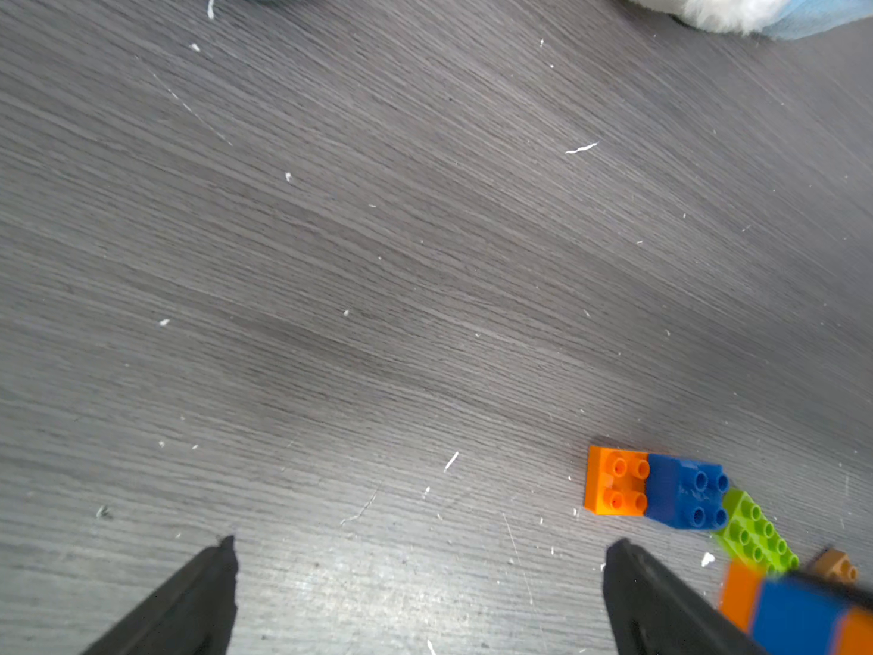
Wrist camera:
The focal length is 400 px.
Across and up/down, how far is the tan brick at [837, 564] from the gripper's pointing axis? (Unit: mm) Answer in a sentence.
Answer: The gripper should go 295 millimeters right and 162 millimeters down.
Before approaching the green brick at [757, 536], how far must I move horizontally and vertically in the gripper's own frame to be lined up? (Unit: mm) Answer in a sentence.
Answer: You'd move 213 millimeters right and 120 millimeters down.
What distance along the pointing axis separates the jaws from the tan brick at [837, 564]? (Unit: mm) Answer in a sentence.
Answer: That'd be 119 millimeters.
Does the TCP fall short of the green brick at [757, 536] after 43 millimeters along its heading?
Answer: Yes
